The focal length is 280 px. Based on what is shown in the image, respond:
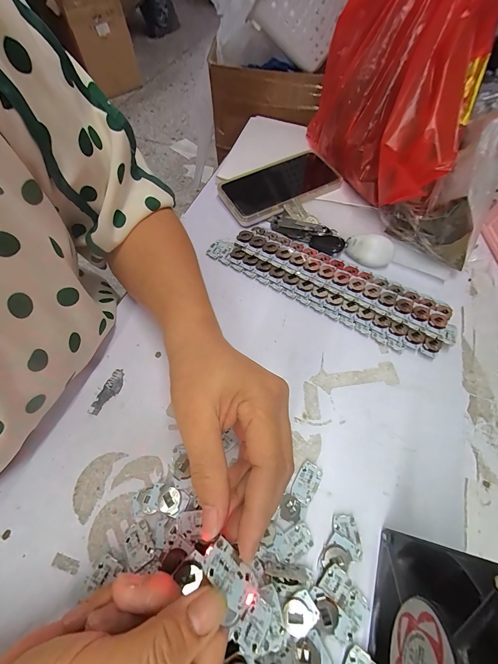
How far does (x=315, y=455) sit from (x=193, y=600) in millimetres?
139

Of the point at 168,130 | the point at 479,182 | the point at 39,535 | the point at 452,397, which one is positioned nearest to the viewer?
the point at 39,535

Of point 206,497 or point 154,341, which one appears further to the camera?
point 154,341

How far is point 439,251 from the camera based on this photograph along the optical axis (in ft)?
1.022

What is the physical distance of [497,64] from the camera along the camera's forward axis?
328mm

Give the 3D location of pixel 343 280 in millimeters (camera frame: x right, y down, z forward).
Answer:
(107, -58, 310)

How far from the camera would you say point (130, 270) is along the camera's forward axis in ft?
0.858

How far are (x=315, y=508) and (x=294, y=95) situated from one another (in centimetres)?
61.1

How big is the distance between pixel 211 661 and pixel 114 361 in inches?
8.91

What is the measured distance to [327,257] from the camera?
33.4cm

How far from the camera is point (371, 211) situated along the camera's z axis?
1.229ft

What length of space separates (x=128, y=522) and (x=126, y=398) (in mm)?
100

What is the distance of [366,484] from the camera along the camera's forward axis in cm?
23.2

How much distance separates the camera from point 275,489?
0.470 ft

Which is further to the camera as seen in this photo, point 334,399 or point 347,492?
point 334,399

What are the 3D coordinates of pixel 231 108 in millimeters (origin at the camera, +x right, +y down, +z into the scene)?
(-34, -429, 529)

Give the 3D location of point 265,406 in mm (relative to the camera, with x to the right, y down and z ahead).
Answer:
(10, 42, 156)

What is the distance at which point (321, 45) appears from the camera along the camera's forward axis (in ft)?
1.411

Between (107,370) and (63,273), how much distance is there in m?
0.107

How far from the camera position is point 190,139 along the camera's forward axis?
1852mm

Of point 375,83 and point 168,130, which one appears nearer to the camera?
point 375,83

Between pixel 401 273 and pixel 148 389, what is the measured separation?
0.320 meters

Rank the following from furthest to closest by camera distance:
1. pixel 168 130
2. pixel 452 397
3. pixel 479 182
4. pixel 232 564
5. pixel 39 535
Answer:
pixel 168 130, pixel 479 182, pixel 452 397, pixel 39 535, pixel 232 564
